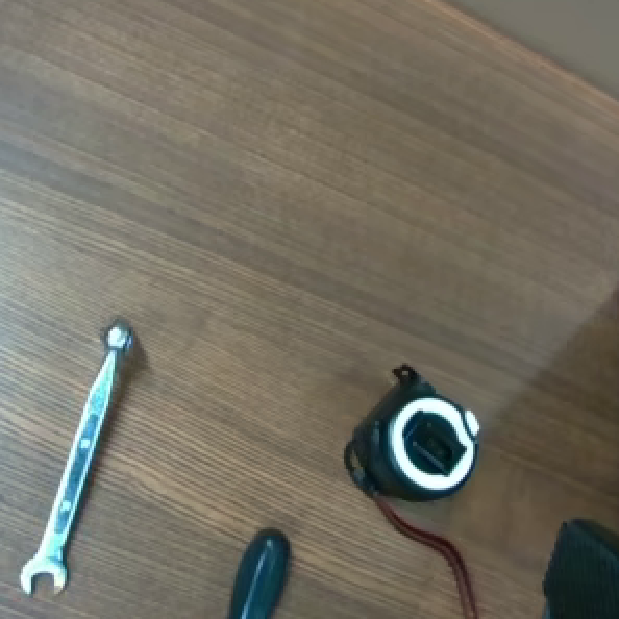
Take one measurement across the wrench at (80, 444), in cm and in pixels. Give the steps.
Real span ≈ 12.0 cm
Opposite edges: (45, 573), (113, 324)
Span in the image = √((113 − 45)² + (573 − 324)²) = 258 px
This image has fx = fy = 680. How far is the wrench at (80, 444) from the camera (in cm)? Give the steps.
Depth = focal length × real span / span in the image = 680 × 12.0 / 258 = 31.6 cm
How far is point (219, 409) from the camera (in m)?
0.347
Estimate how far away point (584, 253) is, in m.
0.430
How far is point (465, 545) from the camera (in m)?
0.357
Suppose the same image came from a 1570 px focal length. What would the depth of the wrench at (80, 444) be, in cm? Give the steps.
Depth = focal length × real span / span in the image = 1570 × 12.0 / 258 = 73.0 cm
